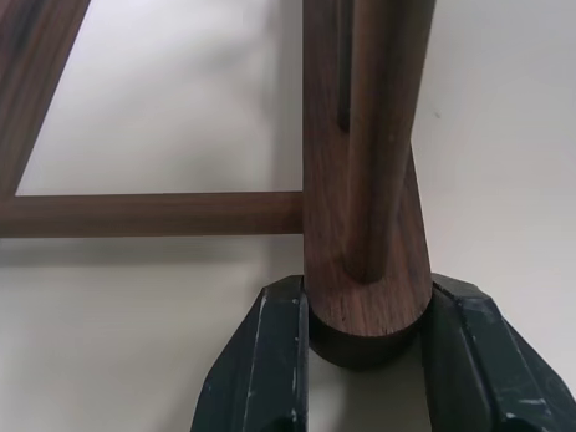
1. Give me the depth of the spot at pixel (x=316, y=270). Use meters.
0.09 m
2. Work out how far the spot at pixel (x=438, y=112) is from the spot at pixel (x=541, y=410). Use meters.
0.09 m
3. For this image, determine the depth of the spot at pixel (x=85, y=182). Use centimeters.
14 cm
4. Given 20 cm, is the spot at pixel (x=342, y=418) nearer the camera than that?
Yes
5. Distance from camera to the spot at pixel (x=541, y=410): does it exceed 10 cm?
No
